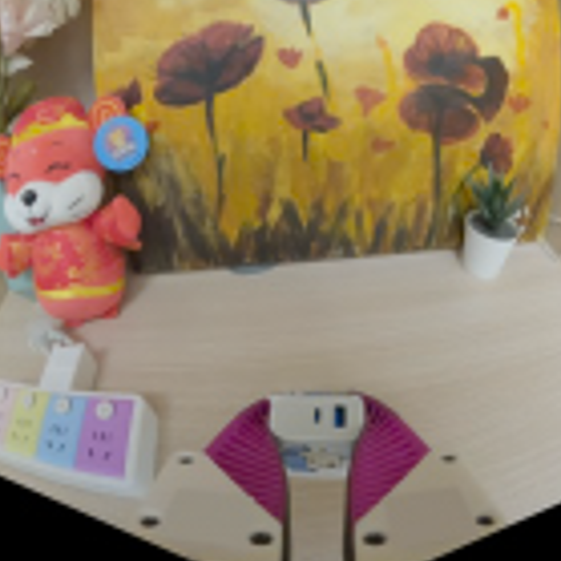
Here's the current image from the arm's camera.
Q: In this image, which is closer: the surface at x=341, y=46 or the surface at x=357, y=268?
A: Of the surface at x=341, y=46 and the surface at x=357, y=268, the one in front from the camera's view is the surface at x=341, y=46.
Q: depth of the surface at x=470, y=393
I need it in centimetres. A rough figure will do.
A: From the viewpoint of this photo, the surface at x=470, y=393 is 24 centimetres away.
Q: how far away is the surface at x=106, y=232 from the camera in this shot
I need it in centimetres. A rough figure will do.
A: The surface at x=106, y=232 appears at a camera distance of 30 centimetres.
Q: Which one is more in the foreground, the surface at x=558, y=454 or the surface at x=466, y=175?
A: Of the two, the surface at x=558, y=454 and the surface at x=466, y=175, the one nearest the camera is the surface at x=558, y=454.
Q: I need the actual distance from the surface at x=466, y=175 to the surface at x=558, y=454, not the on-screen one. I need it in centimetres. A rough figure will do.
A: The distance of the surface at x=466, y=175 from the surface at x=558, y=454 is about 29 centimetres.
